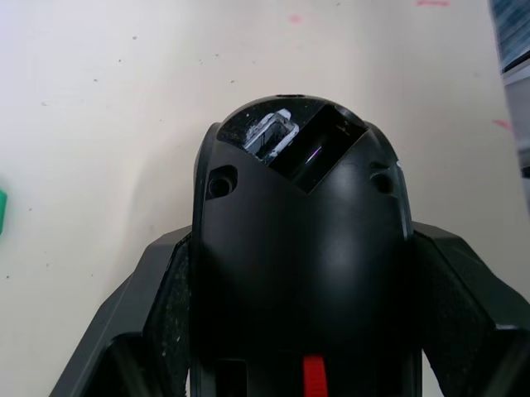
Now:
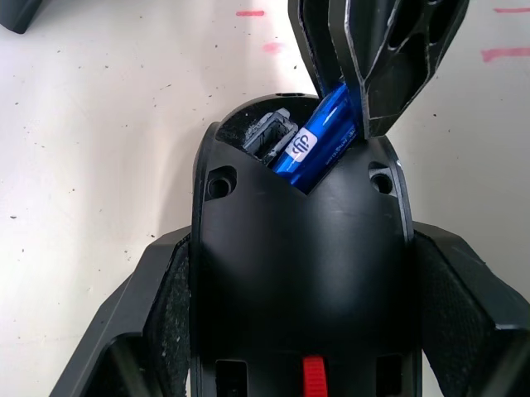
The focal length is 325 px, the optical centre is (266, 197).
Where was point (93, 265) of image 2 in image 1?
[174, 67]
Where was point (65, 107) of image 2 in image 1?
out of view
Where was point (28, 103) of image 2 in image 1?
out of view
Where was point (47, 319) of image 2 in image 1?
[143, 88]
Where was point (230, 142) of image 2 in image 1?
on the gripper
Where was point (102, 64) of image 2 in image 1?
out of view
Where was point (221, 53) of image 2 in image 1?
out of view
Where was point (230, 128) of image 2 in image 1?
on the gripper
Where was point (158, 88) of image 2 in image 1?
out of view
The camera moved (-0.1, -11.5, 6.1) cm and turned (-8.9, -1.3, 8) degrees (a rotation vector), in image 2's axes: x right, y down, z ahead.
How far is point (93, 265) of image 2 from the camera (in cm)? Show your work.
Match in image 1: (174, 67)
Lens distortion: small
Without the rotation = (174, 67) rotated by (8.9, 1.3, -8) degrees = (153, 21)
Parallax in y = 21 − 265 = -244 px
Pixels from centre = 21 − 197 = -176 px
Depth = (focal length × move down − pixels from centre × move ahead) ÷ parallax = (325 × (-11.5) − (-176) × 6.1) ÷ (-244) = (-3737.5 − (-1073.6)) ÷ (-244) = -2663.9 ÷ (-244) = 10.9 cm
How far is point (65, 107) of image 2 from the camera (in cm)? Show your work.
Match in image 1: out of view, so can't triangulate
Depth by eye ≈ 12.5 cm
